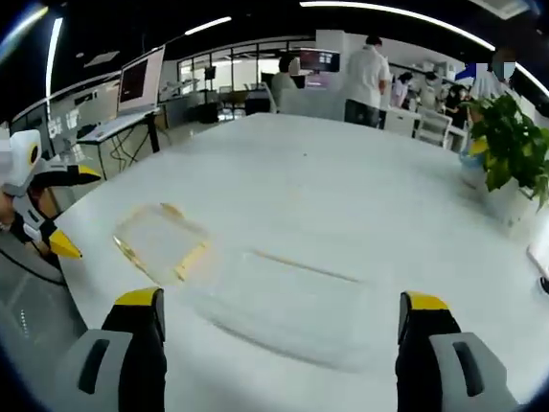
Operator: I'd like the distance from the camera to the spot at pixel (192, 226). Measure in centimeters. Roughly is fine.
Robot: 30
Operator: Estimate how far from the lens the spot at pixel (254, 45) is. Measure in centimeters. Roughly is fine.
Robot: 396
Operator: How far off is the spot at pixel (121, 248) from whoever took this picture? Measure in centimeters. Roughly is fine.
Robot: 25
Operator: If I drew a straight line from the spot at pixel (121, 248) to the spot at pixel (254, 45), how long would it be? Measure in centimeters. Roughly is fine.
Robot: 556
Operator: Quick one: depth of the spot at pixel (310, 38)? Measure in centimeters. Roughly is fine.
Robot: 381
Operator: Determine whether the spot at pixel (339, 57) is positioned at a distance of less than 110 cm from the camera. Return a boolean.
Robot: False
